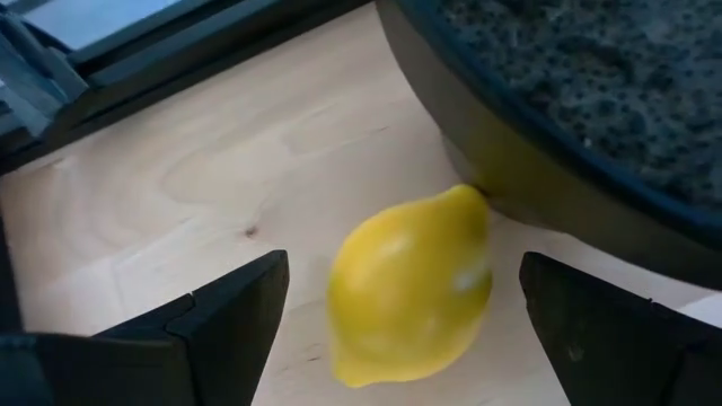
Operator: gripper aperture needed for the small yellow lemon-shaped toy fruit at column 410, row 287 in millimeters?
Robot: about 49 millimeters
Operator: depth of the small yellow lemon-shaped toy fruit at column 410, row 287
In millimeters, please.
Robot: about 101 millimeters
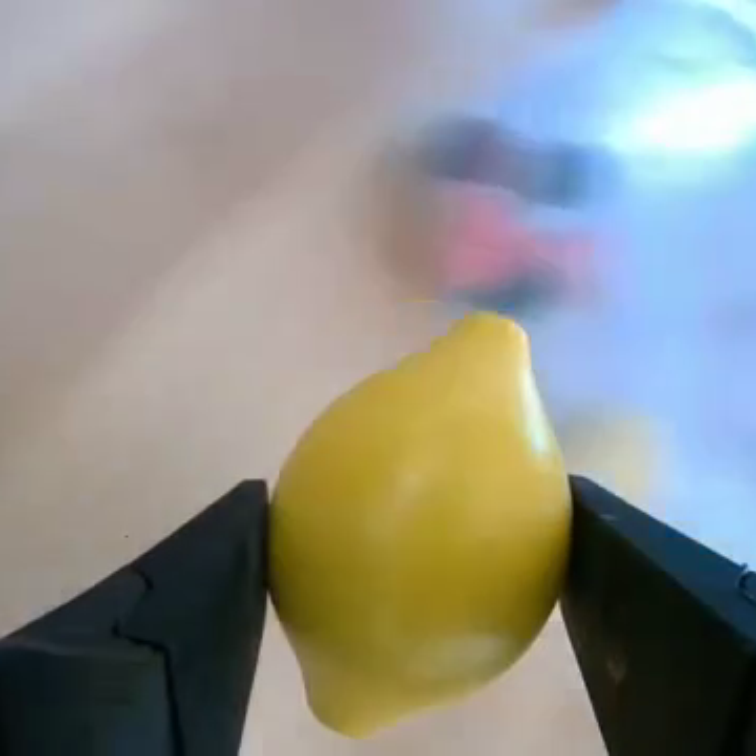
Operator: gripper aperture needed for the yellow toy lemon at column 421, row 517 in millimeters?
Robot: about 42 millimeters
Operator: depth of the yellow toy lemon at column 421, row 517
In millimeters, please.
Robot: about 84 millimeters
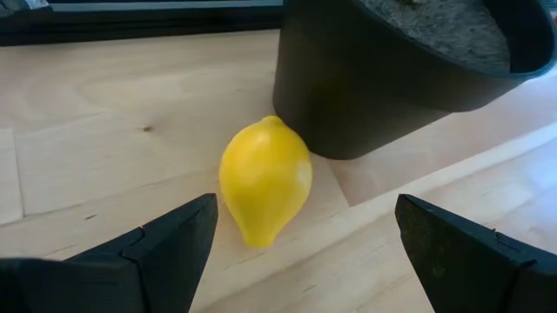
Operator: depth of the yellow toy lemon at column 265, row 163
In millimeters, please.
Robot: about 128 millimeters
